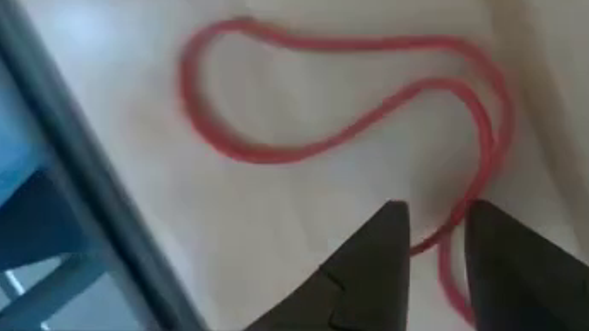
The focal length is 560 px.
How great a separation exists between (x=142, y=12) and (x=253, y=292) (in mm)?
67

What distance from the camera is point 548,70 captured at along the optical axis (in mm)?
87

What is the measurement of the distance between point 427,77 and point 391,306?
45mm

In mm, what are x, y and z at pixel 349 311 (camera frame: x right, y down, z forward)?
(7, 17, 65)

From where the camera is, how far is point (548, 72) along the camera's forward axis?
8.7 cm

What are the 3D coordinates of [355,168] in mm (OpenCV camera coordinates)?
(13, 0, 110)

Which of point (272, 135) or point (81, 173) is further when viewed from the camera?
point (81, 173)

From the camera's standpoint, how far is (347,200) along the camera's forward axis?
114 mm

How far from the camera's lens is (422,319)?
0.12 meters

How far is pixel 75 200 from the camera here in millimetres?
140

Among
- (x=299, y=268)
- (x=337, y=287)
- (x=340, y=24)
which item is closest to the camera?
(x=337, y=287)

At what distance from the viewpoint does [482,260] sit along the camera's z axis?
8.9 cm

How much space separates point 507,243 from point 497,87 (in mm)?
27

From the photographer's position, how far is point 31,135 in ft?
0.45

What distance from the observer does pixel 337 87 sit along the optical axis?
0.10 metres

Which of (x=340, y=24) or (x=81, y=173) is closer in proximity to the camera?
(x=340, y=24)

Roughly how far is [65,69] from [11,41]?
0.043 feet

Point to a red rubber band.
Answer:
(347,115)
